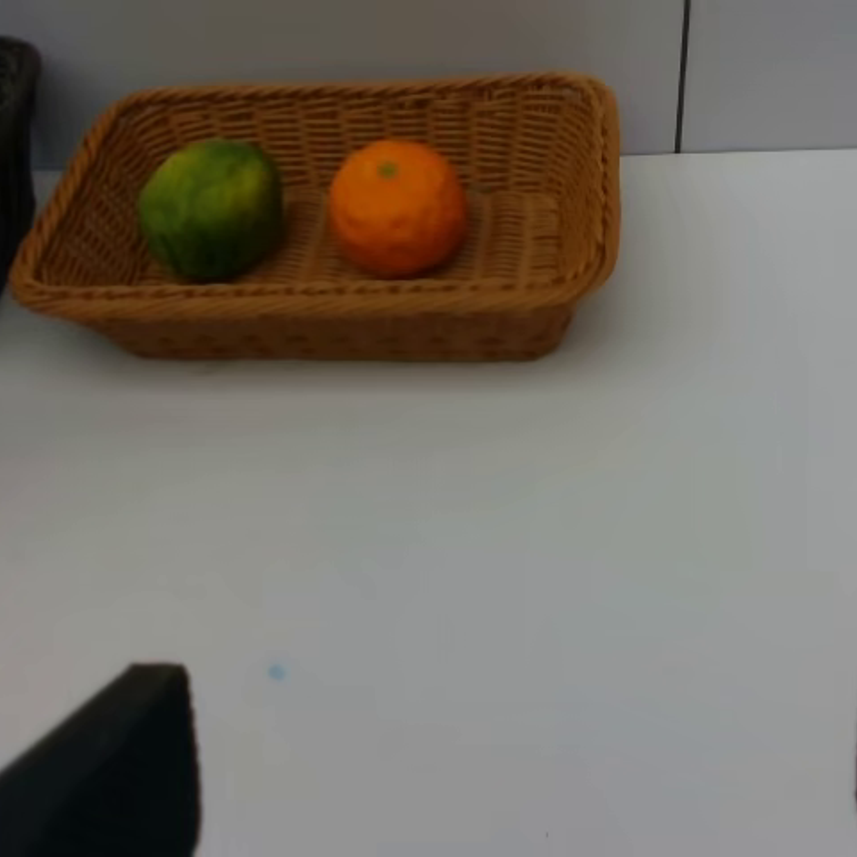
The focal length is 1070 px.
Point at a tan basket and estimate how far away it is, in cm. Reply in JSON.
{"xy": [331, 320], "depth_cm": 51.4}
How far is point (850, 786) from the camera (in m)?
0.383
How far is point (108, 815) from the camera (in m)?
0.096
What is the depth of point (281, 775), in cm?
40.1
